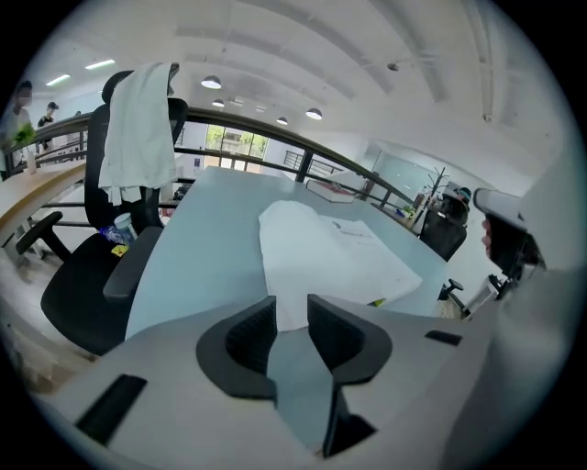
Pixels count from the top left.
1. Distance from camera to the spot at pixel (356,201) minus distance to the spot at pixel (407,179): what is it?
-2.67 m.
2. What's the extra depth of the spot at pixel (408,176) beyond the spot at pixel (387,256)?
3.26 m.
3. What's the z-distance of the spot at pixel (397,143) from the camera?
2.79 m.
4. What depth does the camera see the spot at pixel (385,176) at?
4.22 m.
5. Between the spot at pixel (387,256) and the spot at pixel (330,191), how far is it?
0.41 m.
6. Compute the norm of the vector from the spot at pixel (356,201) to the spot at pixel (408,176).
4.53 m.
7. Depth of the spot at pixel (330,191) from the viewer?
0.62 m.
